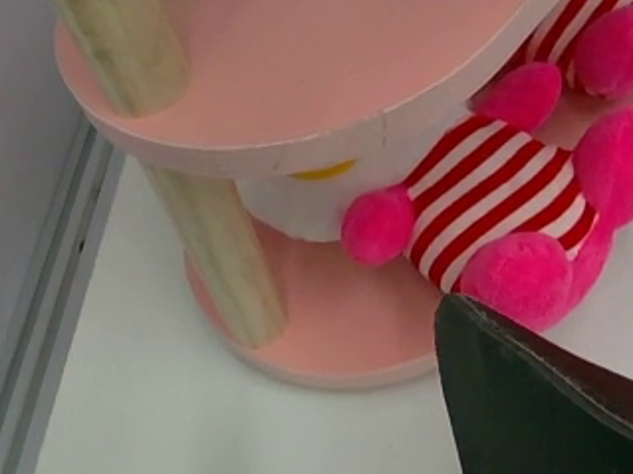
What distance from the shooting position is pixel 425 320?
371mm

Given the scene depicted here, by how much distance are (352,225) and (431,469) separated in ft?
0.395

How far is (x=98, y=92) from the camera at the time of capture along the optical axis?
0.829 ft

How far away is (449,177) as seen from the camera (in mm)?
334

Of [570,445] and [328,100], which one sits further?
[328,100]

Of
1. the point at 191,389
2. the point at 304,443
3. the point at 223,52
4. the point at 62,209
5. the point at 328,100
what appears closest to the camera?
the point at 328,100

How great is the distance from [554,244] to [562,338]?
0.315 feet

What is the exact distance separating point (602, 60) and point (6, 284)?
371 mm

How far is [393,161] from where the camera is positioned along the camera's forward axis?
0.338 meters

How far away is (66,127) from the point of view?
22.16 inches

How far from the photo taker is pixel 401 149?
13.27 inches

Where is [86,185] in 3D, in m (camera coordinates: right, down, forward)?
(-0.162, -0.036, 0.531)

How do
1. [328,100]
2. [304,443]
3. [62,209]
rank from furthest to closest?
[62,209] > [304,443] > [328,100]

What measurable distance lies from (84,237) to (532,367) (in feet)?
1.439

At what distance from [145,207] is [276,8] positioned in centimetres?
24.6

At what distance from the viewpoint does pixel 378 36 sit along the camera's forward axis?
246 millimetres

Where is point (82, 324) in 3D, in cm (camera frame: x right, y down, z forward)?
(-13.7, 5.1, 44.2)

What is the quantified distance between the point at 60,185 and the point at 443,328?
0.445 meters

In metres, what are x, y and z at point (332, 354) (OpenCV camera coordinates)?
(0.006, 0.055, 0.373)

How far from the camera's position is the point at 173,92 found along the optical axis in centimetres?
24.6

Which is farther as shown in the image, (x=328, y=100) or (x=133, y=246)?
(x=133, y=246)

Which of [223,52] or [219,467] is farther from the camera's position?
[219,467]

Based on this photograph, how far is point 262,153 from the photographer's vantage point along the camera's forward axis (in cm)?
23.4
